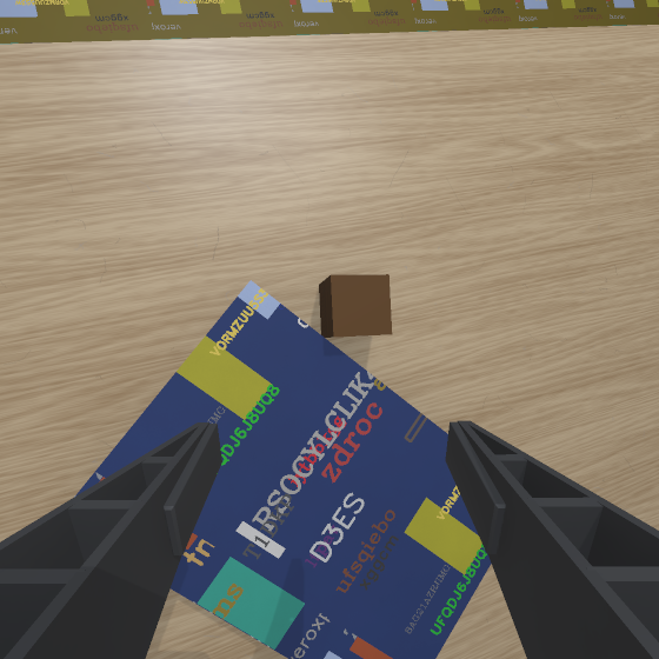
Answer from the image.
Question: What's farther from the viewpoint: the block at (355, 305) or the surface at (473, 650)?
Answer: The surface at (473, 650)

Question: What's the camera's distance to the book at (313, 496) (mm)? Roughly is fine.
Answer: 225 mm

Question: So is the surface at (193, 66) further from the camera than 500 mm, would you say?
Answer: No

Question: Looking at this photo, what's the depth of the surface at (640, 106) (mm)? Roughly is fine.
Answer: 319 mm

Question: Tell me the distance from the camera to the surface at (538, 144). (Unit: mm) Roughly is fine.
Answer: 294 mm

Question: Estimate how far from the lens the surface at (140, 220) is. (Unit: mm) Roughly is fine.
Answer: 227 mm

